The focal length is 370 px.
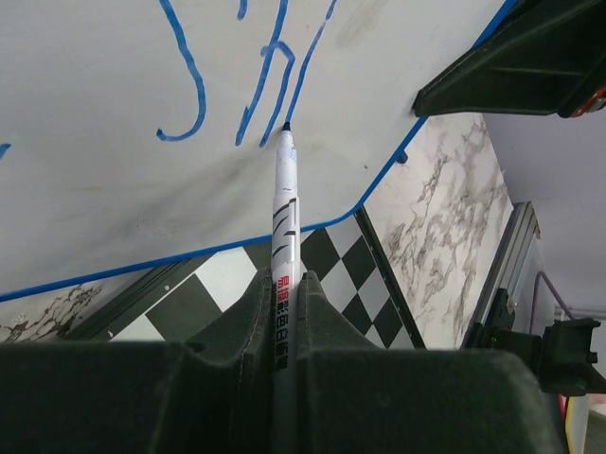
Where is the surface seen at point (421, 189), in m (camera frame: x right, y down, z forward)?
(0.138, -0.050, 0.439)

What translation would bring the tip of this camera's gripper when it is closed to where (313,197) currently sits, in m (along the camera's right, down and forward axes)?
(0.011, -0.038, 0.063)

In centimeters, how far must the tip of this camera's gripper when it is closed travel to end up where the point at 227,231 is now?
6.3

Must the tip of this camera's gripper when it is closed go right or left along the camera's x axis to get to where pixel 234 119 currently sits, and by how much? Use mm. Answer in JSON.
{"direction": "left", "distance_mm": 20}

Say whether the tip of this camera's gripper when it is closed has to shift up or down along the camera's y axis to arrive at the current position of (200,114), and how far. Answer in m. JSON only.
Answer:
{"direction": "up", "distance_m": 0.059}

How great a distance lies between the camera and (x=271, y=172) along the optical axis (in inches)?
6.83

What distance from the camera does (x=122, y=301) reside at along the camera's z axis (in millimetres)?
189

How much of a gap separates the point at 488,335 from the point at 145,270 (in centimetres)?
50.6

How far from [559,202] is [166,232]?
2.365 feet

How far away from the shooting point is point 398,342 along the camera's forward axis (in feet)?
1.168

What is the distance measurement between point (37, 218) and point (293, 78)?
4.07 inches

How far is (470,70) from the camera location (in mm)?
166

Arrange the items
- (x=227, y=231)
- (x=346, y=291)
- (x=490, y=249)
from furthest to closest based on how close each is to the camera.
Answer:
(x=490, y=249) → (x=346, y=291) → (x=227, y=231)

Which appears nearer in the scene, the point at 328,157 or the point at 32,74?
the point at 32,74

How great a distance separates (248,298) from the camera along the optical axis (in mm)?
105

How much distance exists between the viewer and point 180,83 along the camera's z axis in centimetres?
11.3

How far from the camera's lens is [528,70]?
174mm

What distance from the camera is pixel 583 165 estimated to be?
0.595 meters

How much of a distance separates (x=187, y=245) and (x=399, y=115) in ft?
0.414

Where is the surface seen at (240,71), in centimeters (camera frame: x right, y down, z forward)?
(-2.1, -5.2, 12.0)

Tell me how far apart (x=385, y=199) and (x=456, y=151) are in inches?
7.46

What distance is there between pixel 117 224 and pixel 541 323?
80.3 centimetres

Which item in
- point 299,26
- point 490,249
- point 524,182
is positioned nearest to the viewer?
point 299,26

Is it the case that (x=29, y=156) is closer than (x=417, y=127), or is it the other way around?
(x=29, y=156)

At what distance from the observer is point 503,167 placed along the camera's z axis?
2.192 ft

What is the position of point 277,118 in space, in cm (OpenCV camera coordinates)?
(-1.1, -4.5, 14.6)
